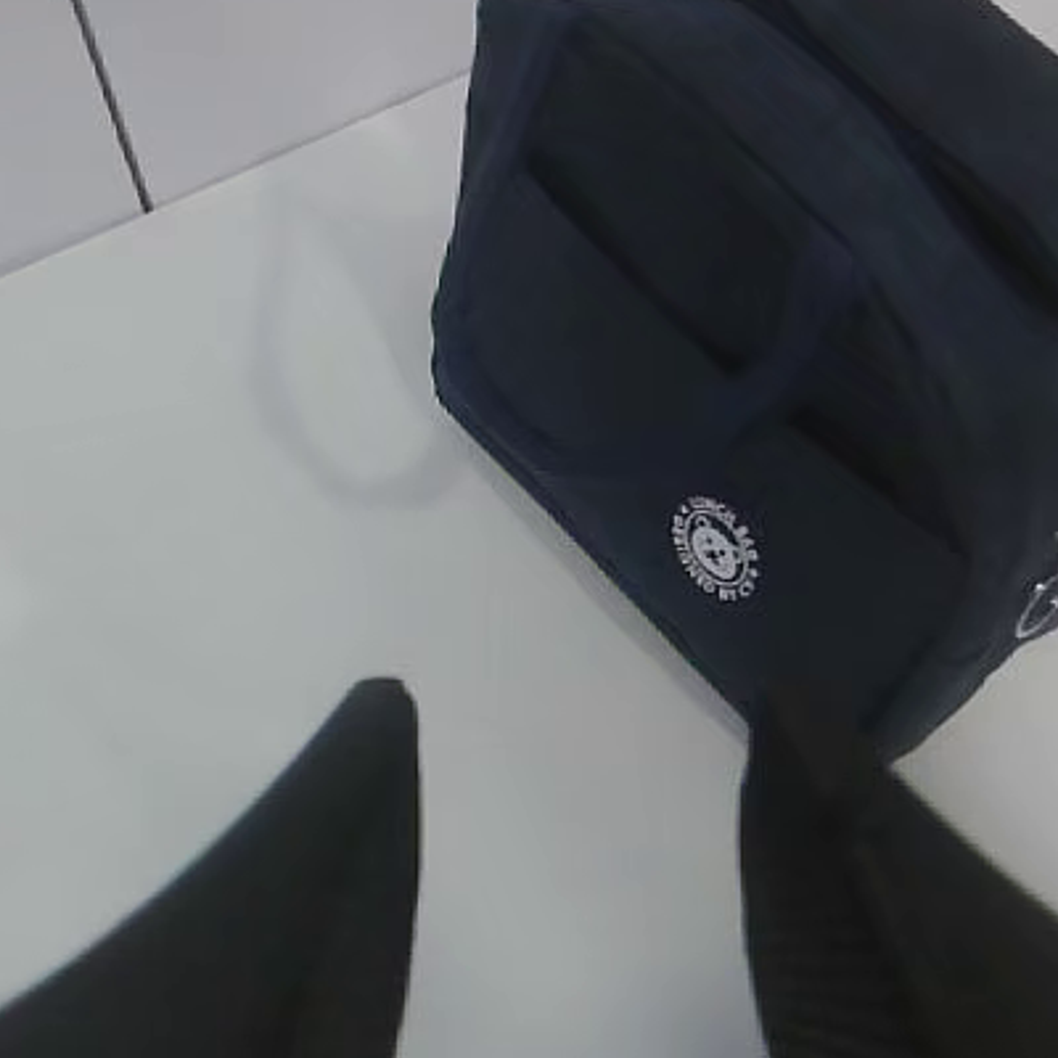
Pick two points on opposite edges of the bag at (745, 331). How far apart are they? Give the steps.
Real size ≈ 21.7 cm
Opposite edges: (556, 515), (1041, 46)
Size in pixels = √((1041 - 556)² + (515 - 46)²) = 675 px
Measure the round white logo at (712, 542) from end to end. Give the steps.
Real size ≈ 3.4 cm
Opposite edges: (691, 498), (740, 598)
Size in pixels = √((740 - 691)² + (598 - 498)²) = 111 px
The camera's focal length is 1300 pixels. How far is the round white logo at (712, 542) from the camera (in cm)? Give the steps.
Depth = focal length × real size / size in pixels = 1300 × 3.4 / 111 = 39.8 cm
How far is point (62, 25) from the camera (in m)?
0.514
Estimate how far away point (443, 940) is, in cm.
39.1
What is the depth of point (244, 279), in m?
0.565
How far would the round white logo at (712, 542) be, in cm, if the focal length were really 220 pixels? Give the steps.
Depth = focal length × real size / size in pixels = 220 × 3.4 / 111 = 6.7 cm
